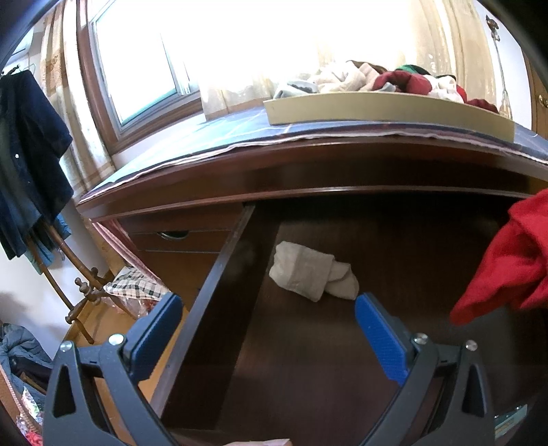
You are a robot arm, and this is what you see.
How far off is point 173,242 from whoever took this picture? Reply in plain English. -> Roughly 34.8 cm.
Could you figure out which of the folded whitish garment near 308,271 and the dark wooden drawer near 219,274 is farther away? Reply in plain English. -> The folded whitish garment, I'd say.
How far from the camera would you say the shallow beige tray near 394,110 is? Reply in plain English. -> Its depth is about 15.2 cm.
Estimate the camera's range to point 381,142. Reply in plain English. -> Maybe 13.2 cm.
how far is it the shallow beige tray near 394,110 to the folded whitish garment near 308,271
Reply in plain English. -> It's about 18.9 cm.
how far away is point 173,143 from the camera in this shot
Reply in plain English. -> It's roughly 36.8 cm from the lens.
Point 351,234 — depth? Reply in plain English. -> Looks like 27.8 cm.
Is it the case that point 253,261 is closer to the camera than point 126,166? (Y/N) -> Y.
